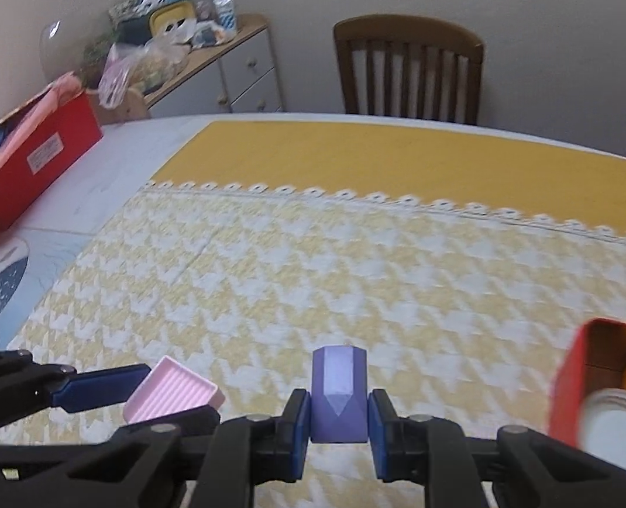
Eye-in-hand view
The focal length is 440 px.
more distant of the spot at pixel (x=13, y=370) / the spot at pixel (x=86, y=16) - The spot at pixel (x=86, y=16).
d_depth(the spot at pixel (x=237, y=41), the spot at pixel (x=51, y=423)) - 74.2 cm.
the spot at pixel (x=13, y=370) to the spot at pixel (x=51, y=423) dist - 20.0 cm.
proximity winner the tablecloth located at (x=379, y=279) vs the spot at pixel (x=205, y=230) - The tablecloth located at (x=379, y=279).
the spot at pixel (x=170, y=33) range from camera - 95.9 cm.
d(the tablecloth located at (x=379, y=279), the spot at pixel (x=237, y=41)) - 93.4 cm.
